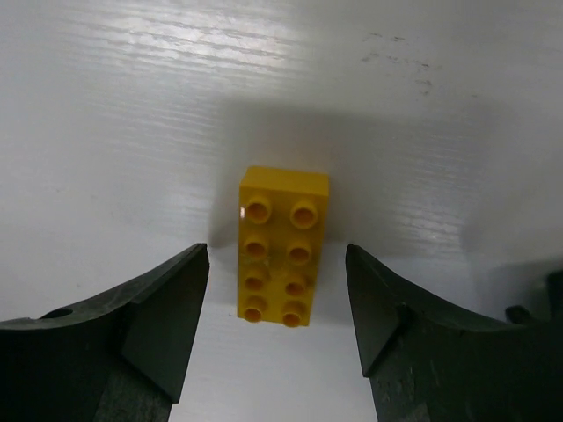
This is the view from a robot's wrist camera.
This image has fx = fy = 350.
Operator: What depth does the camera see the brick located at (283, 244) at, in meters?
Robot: 0.126
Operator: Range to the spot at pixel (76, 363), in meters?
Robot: 0.061
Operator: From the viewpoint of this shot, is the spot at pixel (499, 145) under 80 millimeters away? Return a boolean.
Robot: false
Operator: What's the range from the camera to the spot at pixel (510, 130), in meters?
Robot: 0.119
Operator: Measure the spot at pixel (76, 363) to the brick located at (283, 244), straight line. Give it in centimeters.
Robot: 7.5
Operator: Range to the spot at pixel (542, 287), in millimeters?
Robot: 148
